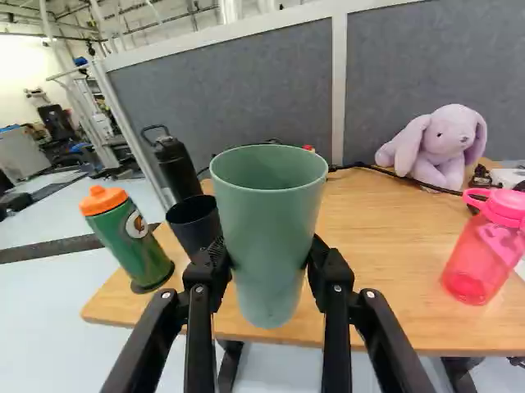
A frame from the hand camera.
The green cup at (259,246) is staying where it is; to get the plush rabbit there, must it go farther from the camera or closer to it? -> closer
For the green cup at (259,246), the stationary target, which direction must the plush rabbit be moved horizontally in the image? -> left
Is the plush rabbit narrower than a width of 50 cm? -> Yes
